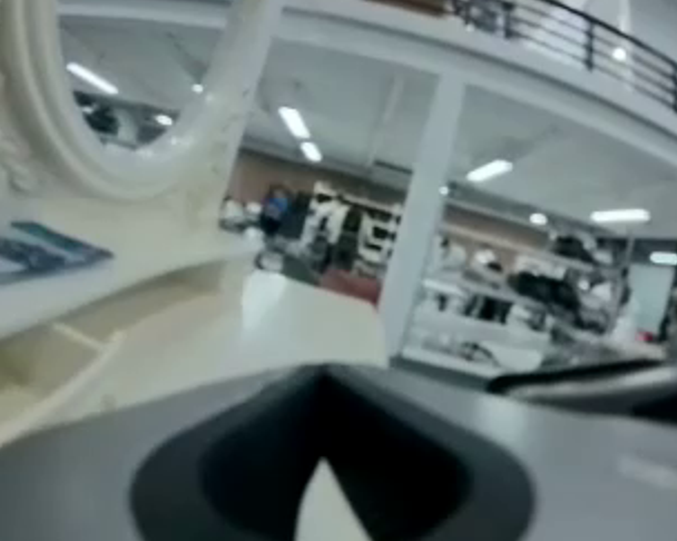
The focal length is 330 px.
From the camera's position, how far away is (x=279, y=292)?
0.72 metres

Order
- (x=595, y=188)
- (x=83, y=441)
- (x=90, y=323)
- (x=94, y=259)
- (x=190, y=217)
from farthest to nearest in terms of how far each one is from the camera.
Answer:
(x=595, y=188)
(x=190, y=217)
(x=90, y=323)
(x=94, y=259)
(x=83, y=441)

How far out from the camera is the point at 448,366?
288.1cm

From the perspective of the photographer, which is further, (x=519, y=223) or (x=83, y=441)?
(x=519, y=223)

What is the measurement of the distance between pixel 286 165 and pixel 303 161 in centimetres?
32.0

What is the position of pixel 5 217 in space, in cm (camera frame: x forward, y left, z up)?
(21.4, 29.0, 3.2)

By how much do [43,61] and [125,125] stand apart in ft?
13.44

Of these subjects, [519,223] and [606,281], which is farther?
[519,223]

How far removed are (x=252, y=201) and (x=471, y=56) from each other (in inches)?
160.83

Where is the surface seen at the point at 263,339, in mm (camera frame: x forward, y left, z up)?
(459, 101, -97)

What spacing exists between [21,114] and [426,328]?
3.46 metres

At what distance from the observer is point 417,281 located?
8.769ft

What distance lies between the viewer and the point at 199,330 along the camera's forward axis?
1.367 ft

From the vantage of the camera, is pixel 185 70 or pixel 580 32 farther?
pixel 185 70

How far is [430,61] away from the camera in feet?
7.78

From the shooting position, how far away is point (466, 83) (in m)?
2.40

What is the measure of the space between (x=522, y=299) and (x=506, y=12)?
2.73 m

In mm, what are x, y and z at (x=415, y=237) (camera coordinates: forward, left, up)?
(2652, -616, 257)

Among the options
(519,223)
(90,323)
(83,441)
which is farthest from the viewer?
(519,223)

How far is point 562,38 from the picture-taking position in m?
2.46

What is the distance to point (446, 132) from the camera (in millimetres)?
2500

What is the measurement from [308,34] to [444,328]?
309.1 centimetres

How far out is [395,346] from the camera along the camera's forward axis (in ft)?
8.93
